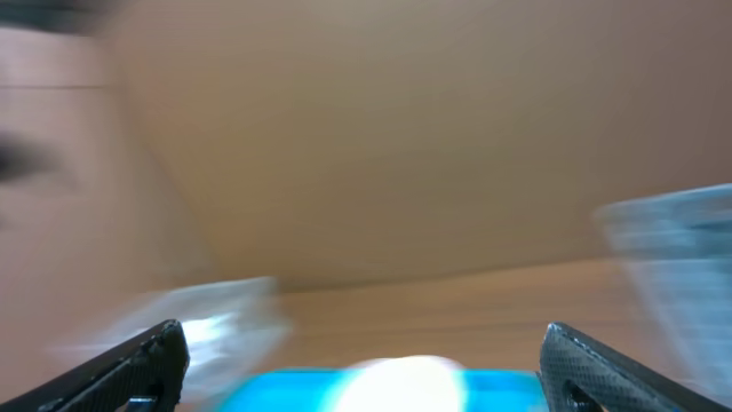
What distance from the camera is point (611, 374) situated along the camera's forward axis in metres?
0.07

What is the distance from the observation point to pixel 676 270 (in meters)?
0.43

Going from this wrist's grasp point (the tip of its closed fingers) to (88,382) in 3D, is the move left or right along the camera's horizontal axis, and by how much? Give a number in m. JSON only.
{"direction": "left", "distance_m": 0.047}

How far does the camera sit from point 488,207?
603mm

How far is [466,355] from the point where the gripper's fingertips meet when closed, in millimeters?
410

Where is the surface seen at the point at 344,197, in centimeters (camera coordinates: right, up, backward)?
(-3.4, 1.4, -70.7)

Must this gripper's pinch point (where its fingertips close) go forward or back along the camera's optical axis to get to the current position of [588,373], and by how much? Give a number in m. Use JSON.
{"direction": "back", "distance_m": 0.019}

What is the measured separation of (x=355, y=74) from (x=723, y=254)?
539mm

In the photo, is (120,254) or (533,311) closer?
(533,311)

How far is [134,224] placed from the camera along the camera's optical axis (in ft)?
3.03

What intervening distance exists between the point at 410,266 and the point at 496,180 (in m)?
0.23

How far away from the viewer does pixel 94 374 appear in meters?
0.07

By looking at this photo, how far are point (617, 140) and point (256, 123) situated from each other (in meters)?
0.61

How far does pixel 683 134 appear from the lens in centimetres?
47.2

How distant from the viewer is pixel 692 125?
466 millimetres

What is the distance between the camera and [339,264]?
2.518ft

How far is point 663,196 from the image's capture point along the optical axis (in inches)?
19.74

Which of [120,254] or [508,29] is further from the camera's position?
[120,254]

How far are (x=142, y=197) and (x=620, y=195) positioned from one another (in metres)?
1.02

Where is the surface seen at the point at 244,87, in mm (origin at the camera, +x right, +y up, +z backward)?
(-231, 227, -719)

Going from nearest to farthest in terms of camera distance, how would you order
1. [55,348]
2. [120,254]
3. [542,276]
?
[542,276], [55,348], [120,254]

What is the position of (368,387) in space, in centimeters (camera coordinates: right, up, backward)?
(0.6, -19.1, -38.6)

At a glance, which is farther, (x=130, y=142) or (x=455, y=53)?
(x=130, y=142)

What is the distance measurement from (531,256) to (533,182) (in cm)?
12.5

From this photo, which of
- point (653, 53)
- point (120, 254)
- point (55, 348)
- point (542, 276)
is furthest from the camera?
point (120, 254)

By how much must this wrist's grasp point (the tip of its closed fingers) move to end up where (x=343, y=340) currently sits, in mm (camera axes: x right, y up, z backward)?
(-30, -180, -492)

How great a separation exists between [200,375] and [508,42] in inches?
27.11
